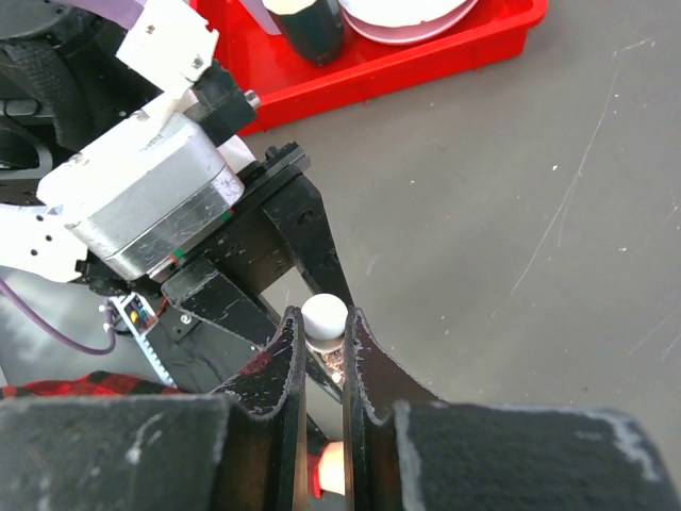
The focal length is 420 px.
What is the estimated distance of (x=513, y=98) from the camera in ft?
1.648

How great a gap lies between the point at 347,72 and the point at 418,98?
0.355ft

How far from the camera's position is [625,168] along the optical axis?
0.448 metres

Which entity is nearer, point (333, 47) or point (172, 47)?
point (172, 47)

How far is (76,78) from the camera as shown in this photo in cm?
15.4

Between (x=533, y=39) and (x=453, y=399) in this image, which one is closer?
(x=453, y=399)

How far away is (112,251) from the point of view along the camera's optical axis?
4.15 inches

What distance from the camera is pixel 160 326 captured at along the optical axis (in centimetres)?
56.9

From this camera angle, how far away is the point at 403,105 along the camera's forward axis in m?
0.543

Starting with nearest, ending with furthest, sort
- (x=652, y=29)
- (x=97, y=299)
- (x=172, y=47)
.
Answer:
(x=172, y=47)
(x=652, y=29)
(x=97, y=299)

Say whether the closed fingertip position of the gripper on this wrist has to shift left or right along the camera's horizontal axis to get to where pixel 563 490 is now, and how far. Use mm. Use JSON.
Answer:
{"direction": "right", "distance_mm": 20}

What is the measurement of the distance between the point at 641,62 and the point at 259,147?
47.8 cm

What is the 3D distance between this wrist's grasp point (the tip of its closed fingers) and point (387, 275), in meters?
0.354

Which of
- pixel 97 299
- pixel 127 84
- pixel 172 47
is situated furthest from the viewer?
pixel 97 299

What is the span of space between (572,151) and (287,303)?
14.93 inches

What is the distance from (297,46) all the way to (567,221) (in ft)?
1.308

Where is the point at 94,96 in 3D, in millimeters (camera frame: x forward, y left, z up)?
(163, 97, 64)

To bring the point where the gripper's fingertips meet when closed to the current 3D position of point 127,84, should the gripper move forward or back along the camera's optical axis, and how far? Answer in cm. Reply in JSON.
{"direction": "forward", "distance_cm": 1.9}

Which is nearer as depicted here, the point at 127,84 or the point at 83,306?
the point at 127,84

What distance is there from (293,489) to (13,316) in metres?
0.784

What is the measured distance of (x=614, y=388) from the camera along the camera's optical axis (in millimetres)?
405

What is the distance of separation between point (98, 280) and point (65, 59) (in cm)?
36.8

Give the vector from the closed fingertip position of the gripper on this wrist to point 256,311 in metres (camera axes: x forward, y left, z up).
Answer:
(0.035, 0.033, -0.003)

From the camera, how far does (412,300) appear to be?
483 millimetres

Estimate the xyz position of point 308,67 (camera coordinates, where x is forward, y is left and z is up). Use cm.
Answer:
(59.8, 4.7, 27.6)

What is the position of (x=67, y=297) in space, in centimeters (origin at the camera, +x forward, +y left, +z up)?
(63.9, 42.2, -6.0)

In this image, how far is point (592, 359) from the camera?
416mm
